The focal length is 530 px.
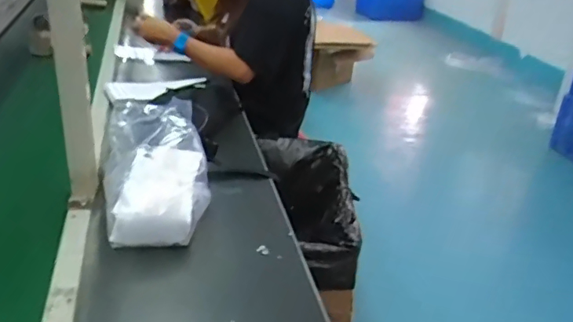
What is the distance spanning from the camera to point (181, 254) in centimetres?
74.9

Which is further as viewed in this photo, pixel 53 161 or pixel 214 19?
pixel 214 19

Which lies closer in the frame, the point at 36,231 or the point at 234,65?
the point at 36,231

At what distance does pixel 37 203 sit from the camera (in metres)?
0.787

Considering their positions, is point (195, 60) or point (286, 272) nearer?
point (286, 272)

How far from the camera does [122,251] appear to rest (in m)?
0.738

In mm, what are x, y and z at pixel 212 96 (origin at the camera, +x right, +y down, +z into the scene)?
(-160, -138, 1133)

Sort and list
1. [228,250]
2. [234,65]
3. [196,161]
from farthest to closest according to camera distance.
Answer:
[234,65]
[196,161]
[228,250]

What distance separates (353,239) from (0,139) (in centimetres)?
65.2

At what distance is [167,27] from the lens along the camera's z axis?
1308 millimetres

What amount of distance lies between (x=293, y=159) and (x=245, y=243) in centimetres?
70.8

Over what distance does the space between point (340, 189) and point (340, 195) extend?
0.075 feet

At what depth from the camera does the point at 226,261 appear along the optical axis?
2.497 ft

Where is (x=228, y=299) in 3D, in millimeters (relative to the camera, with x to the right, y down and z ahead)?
(-84, 198, 753)

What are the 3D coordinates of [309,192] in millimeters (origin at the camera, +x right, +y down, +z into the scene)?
(60, 82, 1365)

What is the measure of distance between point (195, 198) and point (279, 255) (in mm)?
149

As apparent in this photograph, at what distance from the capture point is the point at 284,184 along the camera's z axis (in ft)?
4.731

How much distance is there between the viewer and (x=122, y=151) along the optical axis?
3.083ft

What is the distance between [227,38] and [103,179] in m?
0.804

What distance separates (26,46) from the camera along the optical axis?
53.86 inches

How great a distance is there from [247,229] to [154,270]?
5.95 inches

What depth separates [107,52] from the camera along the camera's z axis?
143.5cm

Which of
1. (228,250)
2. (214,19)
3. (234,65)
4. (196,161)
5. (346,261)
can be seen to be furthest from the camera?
(214,19)
